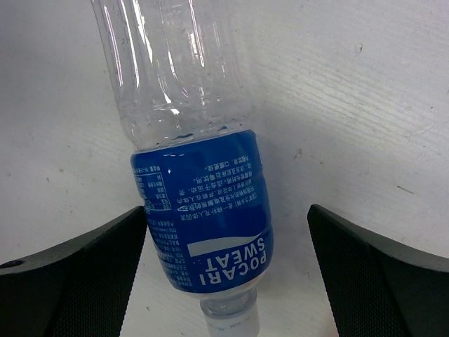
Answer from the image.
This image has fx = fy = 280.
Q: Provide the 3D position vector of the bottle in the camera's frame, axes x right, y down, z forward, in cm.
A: (-2.9, -4.5, 17.4)
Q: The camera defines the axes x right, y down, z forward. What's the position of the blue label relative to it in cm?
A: (-1.1, 0.7, 11.7)
